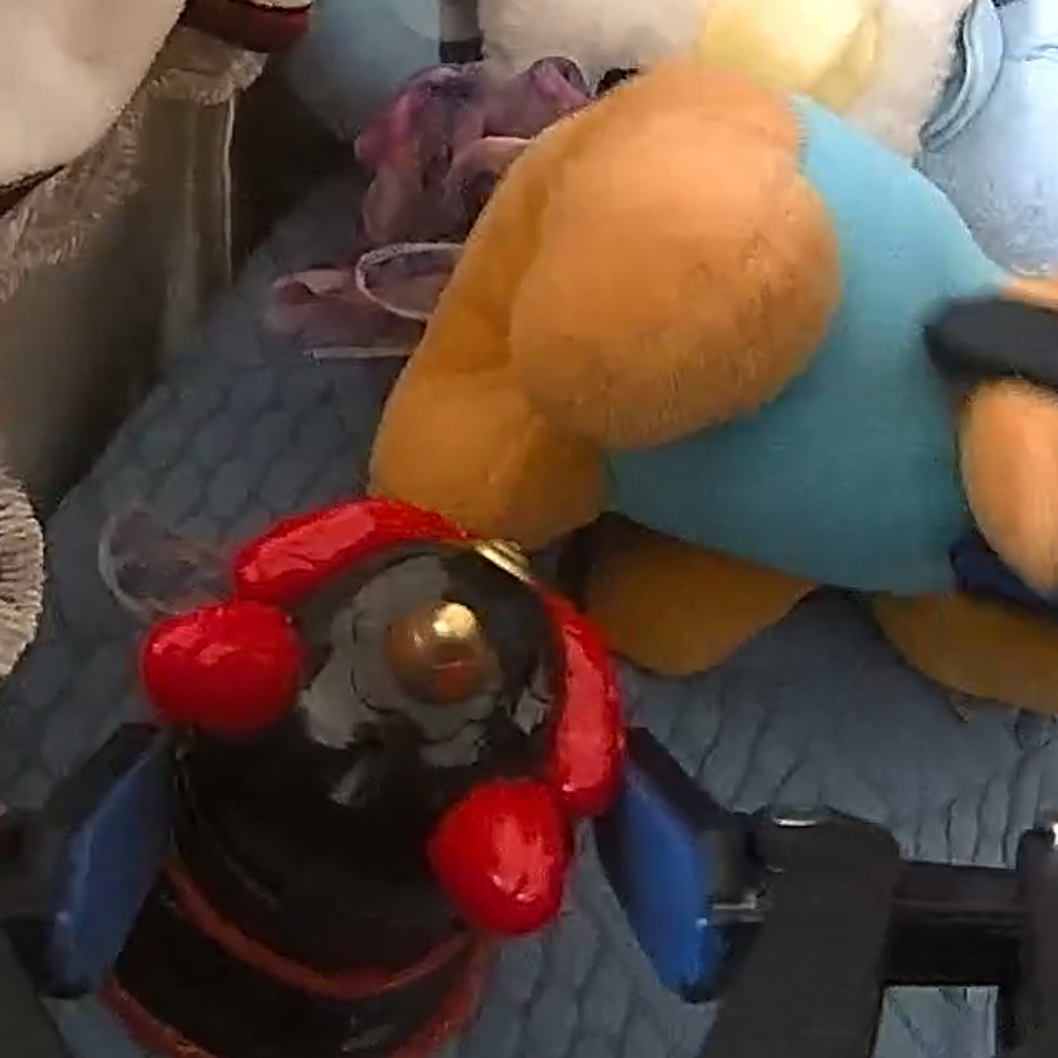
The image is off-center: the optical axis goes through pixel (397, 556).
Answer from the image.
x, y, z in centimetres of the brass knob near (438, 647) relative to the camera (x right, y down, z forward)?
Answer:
(0.6, 2.0, 12.8)
